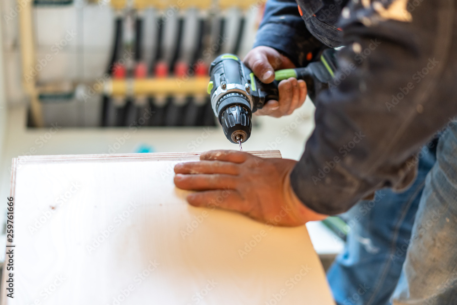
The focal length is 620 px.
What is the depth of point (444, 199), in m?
0.865
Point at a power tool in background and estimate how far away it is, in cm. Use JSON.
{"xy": [255, 93], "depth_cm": 91.9}
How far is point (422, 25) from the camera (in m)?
0.643
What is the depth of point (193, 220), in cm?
78.1
